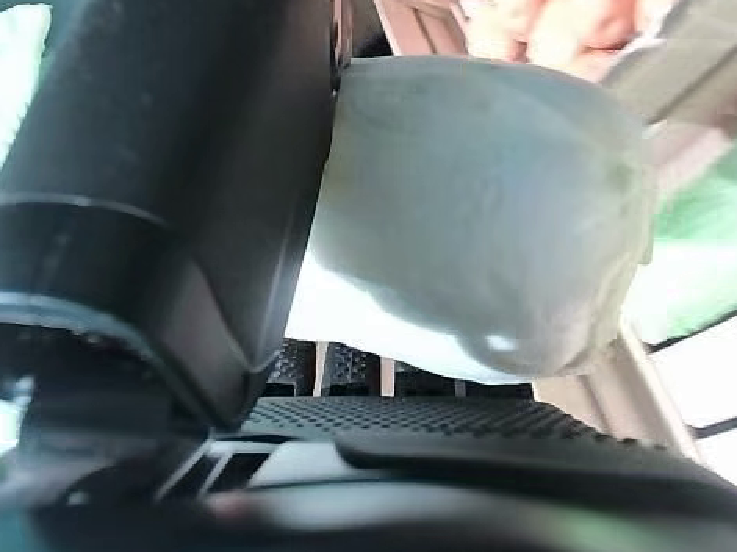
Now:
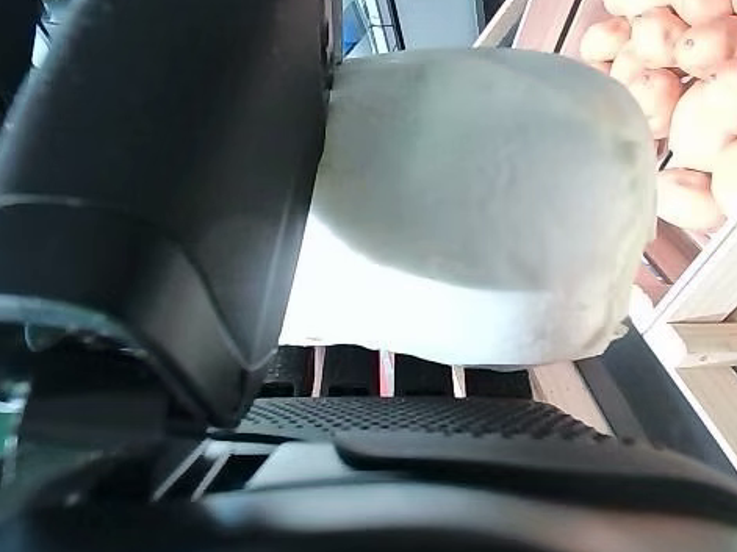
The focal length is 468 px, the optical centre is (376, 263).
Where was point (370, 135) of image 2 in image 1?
moved
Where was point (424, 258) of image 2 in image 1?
moved
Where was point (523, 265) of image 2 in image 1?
moved
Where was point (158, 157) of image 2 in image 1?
on the gripper
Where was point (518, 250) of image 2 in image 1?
moved
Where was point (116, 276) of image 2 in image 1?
on the gripper
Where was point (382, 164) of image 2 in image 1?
moved
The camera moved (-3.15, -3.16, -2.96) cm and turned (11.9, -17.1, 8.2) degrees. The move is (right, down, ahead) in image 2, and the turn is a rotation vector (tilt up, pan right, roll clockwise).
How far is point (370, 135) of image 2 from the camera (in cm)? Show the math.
In image 1: it moved, so can't triangulate
Depth by eye ≈ 8.4 cm
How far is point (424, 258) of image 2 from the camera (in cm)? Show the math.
In image 1: it moved, so can't triangulate
Depth by eye ≈ 8.4 cm
